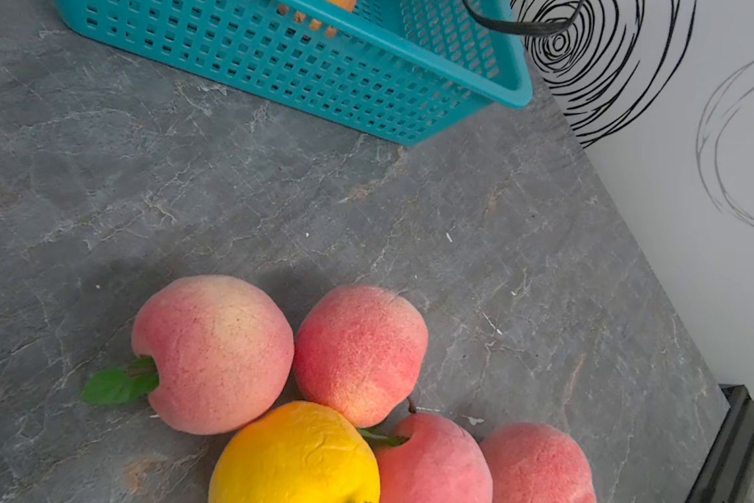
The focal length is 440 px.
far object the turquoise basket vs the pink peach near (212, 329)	The turquoise basket
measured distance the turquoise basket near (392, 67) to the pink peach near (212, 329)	20.9 centimeters
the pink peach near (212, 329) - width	6.2 centimeters
